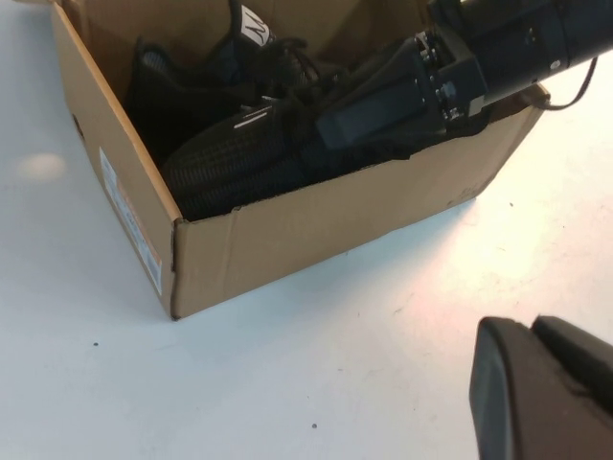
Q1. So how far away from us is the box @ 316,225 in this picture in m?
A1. about 0.41 m

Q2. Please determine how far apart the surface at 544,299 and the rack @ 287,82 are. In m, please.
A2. not found

